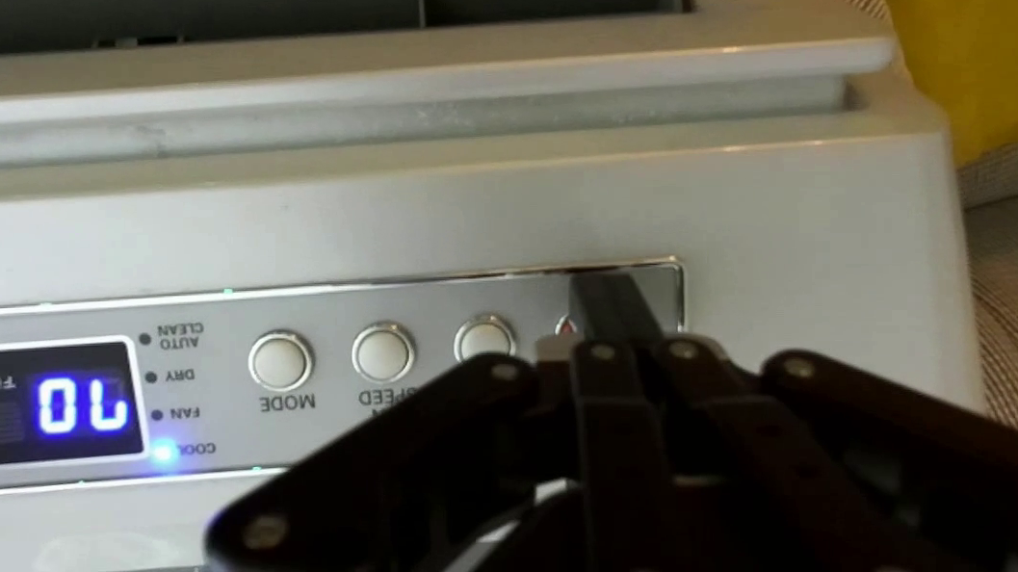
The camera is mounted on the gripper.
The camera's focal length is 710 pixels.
From the viewpoint of someone standing in front of the camera but facing away from the lens, on which side, left or right, does the display sit relative to the white button at [280, 363]? Answer: left
In 'from the camera, the display is on the ___ of the white button at [280, 363]', which option is incorrect, left or right? Answer: right
Scanned at equal distance, which of the white button at [280, 363] or the display would fill more pixels of a time-of-flight sensor's image? Answer: the display
Which of the white button at [280, 363] or the display would need the larger backdrop to be photographed in full? Answer: the display
